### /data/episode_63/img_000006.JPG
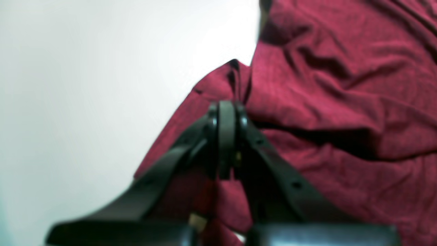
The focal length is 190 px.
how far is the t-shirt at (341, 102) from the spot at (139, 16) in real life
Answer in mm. Somewhere around 210 millimeters.
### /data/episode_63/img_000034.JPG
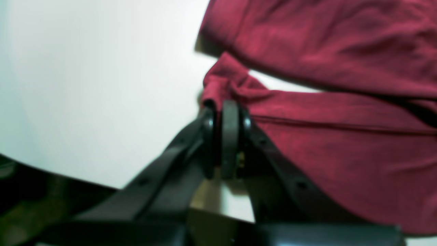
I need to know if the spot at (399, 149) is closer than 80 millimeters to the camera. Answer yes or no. No.
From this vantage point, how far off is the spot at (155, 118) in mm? About 120 millimeters from the camera.
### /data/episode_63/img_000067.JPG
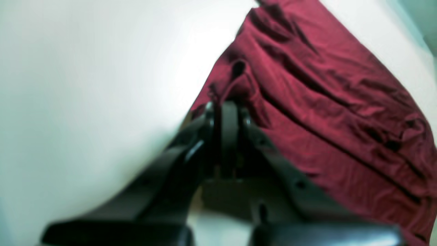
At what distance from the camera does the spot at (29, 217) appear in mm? Approximately 144 millimeters.
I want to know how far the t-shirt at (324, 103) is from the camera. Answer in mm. Looks like 294 millimeters.
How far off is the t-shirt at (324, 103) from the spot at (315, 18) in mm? Around 156 millimeters.
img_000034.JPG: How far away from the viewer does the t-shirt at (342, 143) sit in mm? Roughly 133 millimeters from the viewpoint.
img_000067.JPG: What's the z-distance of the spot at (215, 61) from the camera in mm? About 235 millimeters.
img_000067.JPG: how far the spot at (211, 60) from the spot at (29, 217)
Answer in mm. About 226 millimeters.
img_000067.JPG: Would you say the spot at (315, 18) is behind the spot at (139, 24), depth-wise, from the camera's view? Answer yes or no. Yes.
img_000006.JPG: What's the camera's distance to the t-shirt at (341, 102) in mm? The t-shirt at (341, 102) sits about 169 millimeters away.
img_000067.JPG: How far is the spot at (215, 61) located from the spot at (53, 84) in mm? I get 166 millimeters.
